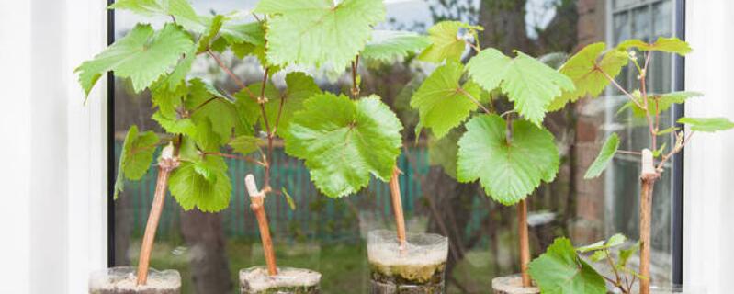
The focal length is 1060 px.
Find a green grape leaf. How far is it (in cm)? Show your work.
Pixel: (344, 141)
Endpoints: (285, 135), (400, 147)
Size in the image = √((400 − 285)² + (147 − 135)²) = 116 px
Actual size ≈ 11.8 cm
Depth = focal length × actual size ÷ size in the image = 1060 × 11.8 ÷ 116 = 107.8 cm
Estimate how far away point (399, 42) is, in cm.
114.6
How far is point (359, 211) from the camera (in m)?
1.323
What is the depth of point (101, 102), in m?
1.317
